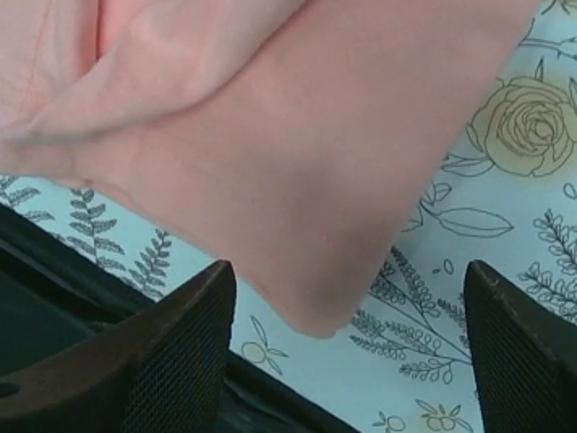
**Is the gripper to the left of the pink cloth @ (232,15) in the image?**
No

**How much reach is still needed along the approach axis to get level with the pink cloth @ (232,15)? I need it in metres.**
Estimated 0.064 metres.

